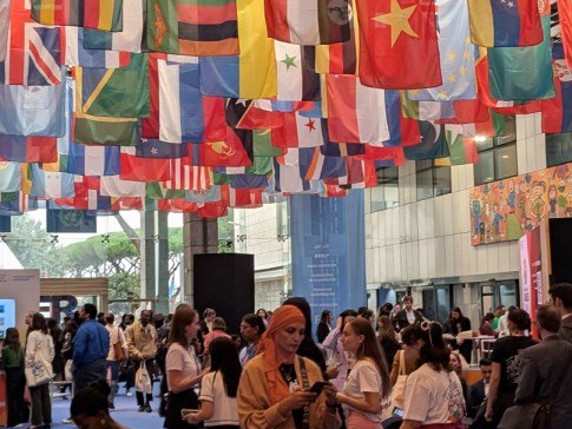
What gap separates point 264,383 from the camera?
5.10m

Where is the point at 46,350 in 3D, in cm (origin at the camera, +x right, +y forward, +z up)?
(-338, 1461, -193)

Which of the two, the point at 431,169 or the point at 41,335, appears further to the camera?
the point at 431,169

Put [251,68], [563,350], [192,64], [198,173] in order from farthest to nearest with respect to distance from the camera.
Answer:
1. [198,173]
2. [192,64]
3. [251,68]
4. [563,350]

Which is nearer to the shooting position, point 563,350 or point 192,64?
point 563,350

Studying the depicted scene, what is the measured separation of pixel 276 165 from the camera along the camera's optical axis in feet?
61.7

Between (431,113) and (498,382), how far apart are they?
5.91 meters

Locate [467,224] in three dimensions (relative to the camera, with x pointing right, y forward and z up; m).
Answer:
(5.30, 29.41, -0.29)

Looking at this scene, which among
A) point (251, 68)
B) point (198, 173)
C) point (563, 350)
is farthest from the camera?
point (198, 173)

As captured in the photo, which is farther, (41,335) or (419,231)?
(419,231)

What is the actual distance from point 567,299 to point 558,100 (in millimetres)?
7562

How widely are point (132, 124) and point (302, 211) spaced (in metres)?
9.53

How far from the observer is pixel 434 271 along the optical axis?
31202 millimetres

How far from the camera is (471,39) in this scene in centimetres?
1002

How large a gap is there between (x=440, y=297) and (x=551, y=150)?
763 centimetres

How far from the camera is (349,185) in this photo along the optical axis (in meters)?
19.1

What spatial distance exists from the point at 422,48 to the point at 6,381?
8662 millimetres

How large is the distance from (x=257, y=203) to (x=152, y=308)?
10.1 meters

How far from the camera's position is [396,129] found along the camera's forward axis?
550 inches

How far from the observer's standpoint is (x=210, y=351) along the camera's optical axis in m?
6.41

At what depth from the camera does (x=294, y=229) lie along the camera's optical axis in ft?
74.5

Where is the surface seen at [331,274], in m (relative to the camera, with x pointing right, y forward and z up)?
(1.02, 22.41, -1.31)

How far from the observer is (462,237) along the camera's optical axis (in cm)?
2958
